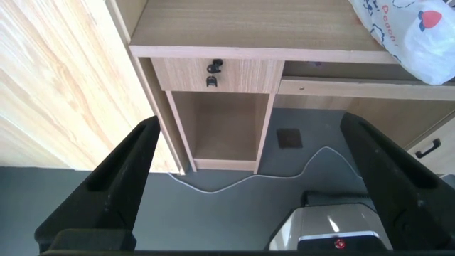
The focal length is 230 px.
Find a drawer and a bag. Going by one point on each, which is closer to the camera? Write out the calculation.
Drawer: at (247, 75), depth ~ 54.0 cm
Bag: at (409, 25), depth ~ 38.0 cm
Comparison: 38.0 < 54.0
Closer to the camera: bag
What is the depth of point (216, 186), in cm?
105.4
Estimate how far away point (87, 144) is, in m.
0.824
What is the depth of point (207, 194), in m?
1.035
